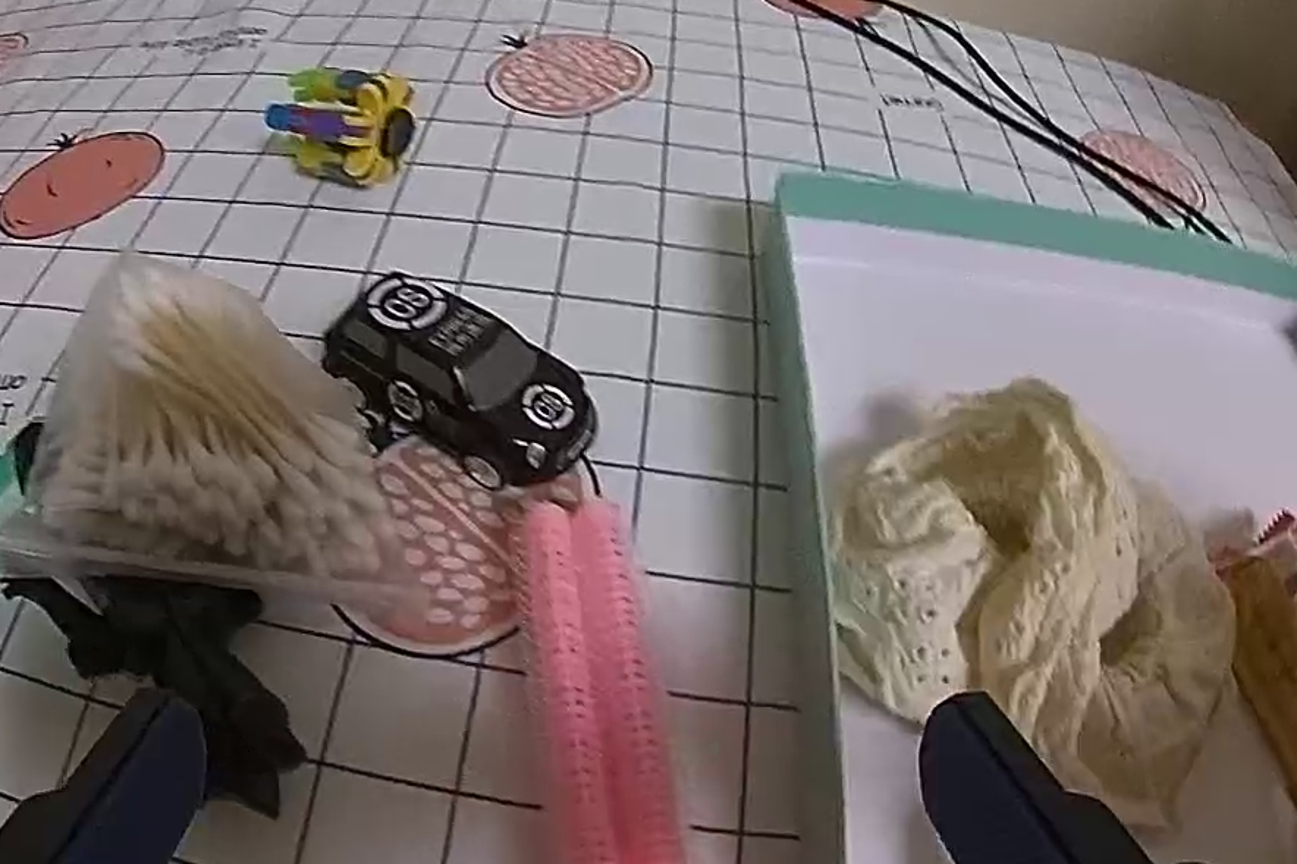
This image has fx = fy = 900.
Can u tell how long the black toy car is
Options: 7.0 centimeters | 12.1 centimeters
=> 7.0 centimeters
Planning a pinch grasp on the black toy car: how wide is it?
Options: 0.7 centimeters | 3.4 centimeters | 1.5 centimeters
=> 3.4 centimeters
